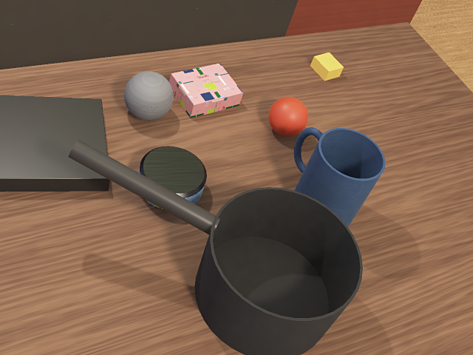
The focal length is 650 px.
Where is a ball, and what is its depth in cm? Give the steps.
Position in the image: (148, 95)
Opposite edges: (148, 71), (148, 120)
Size in pixels = 120 − 71 = 49 px
Real size ≈ 6.5 cm
Depth = focal length × real size / size in pixels = 650 × 6.5 / 49 = 86.2 cm
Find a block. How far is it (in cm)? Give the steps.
Position in the image: (327, 66)
Opposite edges: (316, 56), (337, 76)
Size in pixels = √((337 − 316)² + (76 − 56)²) = 29 px
Real size ≈ 4.7 cm
Depth = focal length × real size / size in pixels = 650 × 4.7 / 29 = 105.3 cm
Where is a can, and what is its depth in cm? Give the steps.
Position in the image: (175, 171)
Opposite edges: (147, 152), (204, 184)
Size in pixels = √((204 − 147)² + (184 − 152)²) = 65 px
Real size ≈ 8.3 cm
Depth = focal length × real size / size in pixels = 650 × 8.3 / 65 = 83.0 cm
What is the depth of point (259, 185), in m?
0.873
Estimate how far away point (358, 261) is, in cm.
71.1
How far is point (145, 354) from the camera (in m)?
0.679
